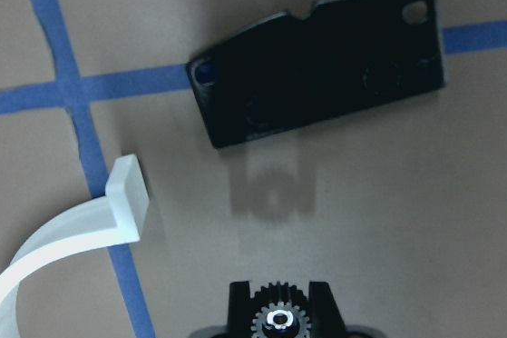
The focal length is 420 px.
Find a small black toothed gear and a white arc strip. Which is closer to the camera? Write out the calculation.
Small black toothed gear: pixel (281, 323), depth ≈ 13.6 cm
White arc strip: pixel (112, 219), depth ≈ 16.1 cm
Comparison: 13.6 < 16.1
Closer: small black toothed gear
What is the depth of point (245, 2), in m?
0.15
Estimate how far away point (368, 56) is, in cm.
14.7
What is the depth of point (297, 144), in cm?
17.0
